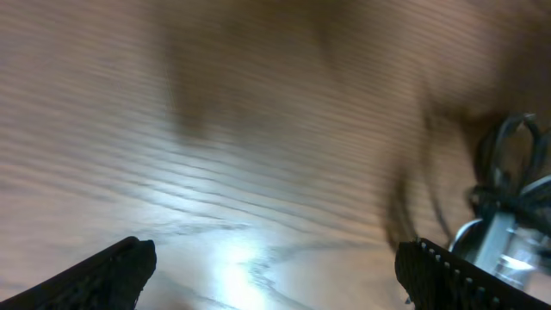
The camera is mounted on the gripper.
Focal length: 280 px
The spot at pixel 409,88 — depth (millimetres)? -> roughly 192 mm
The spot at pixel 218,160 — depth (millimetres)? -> roughly 182 mm
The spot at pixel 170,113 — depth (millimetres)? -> roughly 171 mm
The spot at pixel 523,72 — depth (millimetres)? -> roughly 204 mm
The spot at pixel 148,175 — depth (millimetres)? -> roughly 178 mm
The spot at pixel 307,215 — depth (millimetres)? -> roughly 202 mm
